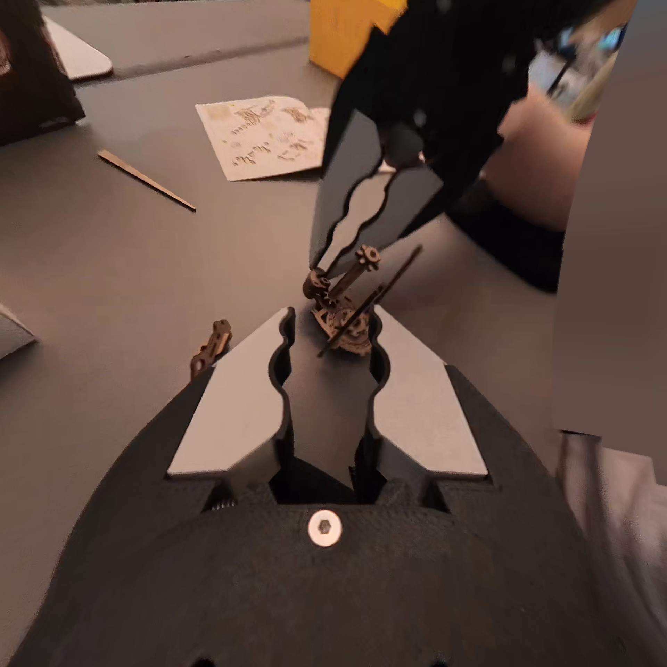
What's the depth of point column 486, row 609 in this frame? (Unit: millimetres) Reply in plain English.
Answer: Point column 486, row 609 lies at roughly 41 mm from the camera.
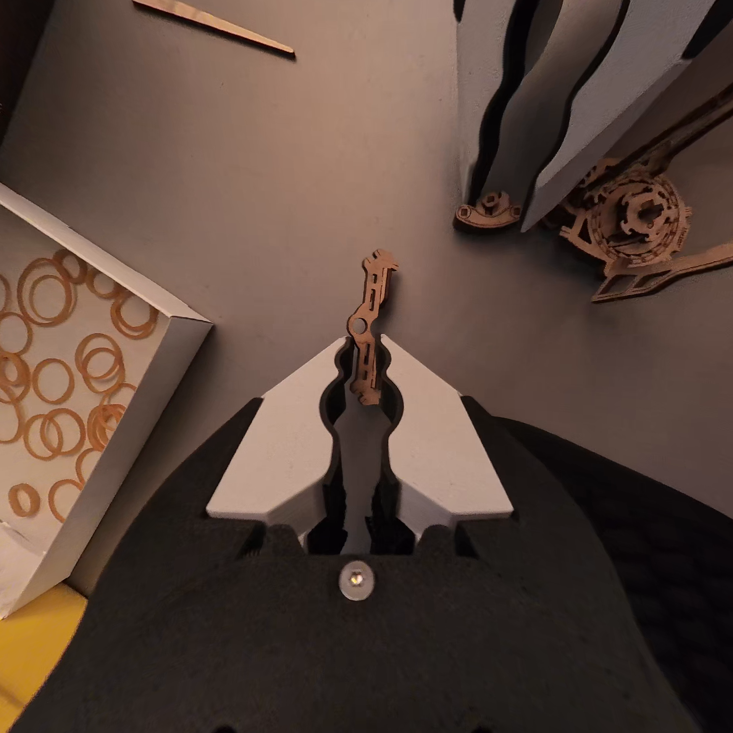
What's the depth of point column 703, row 13 in this frame? (Unit: millimetres) Reply in plain English.
Answer: Point column 703, row 13 lies at roughly 78 mm from the camera.
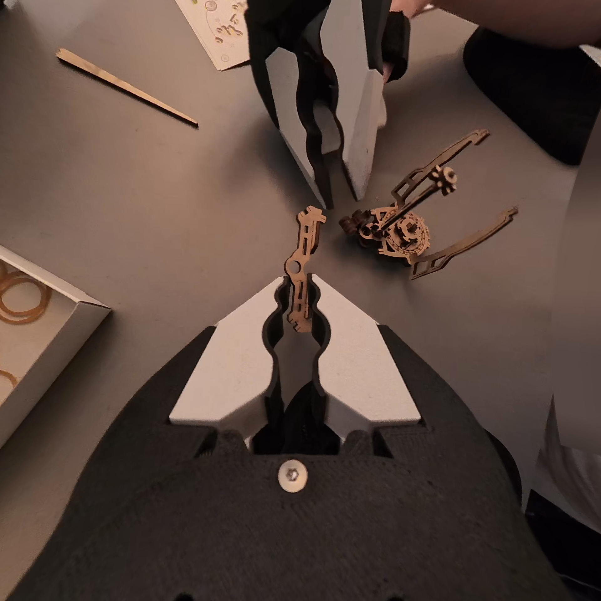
What's the depth of point column 109, row 80 in this frame? (Unit: millimetres) Reply in plain English.
Answer: Point column 109, row 80 lies at roughly 185 mm from the camera.
